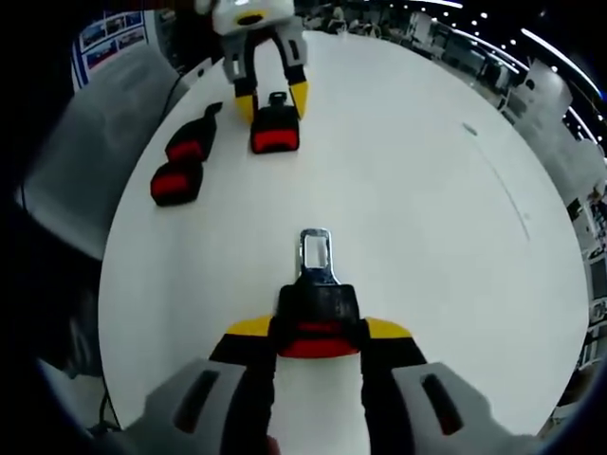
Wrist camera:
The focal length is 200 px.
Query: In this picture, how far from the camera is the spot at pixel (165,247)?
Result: Roughly 0.151m from the viewpoint.
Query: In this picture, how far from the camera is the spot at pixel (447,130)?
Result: Roughly 0.269m from the viewpoint.
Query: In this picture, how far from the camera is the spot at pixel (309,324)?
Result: Roughly 0.105m from the viewpoint.
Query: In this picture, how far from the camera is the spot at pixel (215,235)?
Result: Roughly 0.160m from the viewpoint.
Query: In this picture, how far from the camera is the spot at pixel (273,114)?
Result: Roughly 0.192m from the viewpoint.
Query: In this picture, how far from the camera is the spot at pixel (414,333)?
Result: Roughly 0.130m from the viewpoint.
